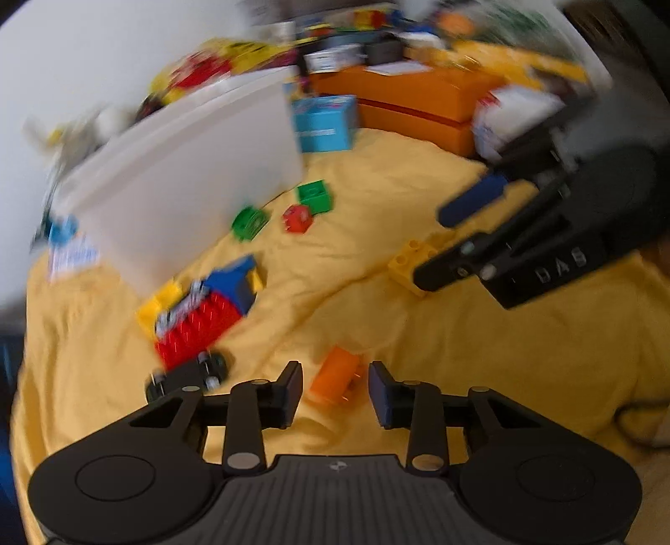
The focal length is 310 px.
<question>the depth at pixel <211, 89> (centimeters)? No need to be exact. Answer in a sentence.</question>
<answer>The camera is separated from pixel <211, 89> by 34 cm.</answer>
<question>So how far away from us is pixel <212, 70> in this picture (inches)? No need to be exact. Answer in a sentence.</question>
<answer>From the lens, pixel <212, 70> is about 16 in away.</answer>
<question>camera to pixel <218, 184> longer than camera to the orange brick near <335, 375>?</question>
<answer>yes</answer>
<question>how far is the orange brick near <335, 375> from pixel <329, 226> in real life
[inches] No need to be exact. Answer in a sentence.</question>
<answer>Going straight from pixel <329, 226> to the orange brick near <335, 375> covers 6 in.</answer>
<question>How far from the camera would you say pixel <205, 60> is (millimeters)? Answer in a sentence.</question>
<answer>From where the picture was taken, pixel <205, 60> is about 402 mm away.</answer>
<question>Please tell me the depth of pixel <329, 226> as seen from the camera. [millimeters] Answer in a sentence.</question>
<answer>Pixel <329, 226> appears at a camera distance of 293 mm.</answer>
